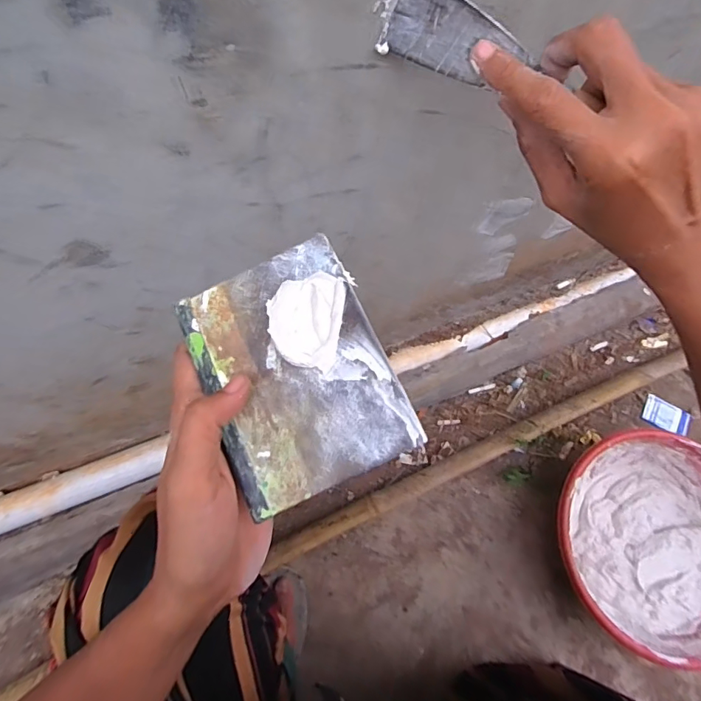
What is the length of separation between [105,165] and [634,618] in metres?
0.758

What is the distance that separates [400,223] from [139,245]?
0.217 metres

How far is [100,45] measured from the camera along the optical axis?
0.607 ft

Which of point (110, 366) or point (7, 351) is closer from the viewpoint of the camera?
point (7, 351)

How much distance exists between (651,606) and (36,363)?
755mm

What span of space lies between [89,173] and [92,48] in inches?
2.82

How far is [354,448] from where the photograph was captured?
0.228 m

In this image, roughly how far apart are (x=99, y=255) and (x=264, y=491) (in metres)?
0.187

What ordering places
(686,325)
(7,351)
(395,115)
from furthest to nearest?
(7,351) > (395,115) > (686,325)

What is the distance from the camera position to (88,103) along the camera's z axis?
0.206 m

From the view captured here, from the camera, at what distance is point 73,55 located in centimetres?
18.5

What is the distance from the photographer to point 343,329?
9.43 inches

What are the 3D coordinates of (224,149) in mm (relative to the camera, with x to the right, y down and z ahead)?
(-71, -114, 260)

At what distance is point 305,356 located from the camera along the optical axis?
0.760 feet

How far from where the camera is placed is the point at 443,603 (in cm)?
67.5

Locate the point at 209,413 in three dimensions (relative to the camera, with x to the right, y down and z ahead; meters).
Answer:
(-0.064, 0.027, 0.214)

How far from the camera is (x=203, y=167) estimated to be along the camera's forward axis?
0.878 feet

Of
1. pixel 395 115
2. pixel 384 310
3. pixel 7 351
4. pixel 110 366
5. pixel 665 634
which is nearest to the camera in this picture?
pixel 395 115

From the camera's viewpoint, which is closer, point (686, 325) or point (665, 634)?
point (686, 325)

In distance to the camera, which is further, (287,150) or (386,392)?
(287,150)

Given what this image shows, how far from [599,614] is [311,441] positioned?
0.531 meters

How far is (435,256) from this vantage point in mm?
498

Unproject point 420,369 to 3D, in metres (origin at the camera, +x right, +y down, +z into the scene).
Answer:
(0.099, 0.024, 0.700)
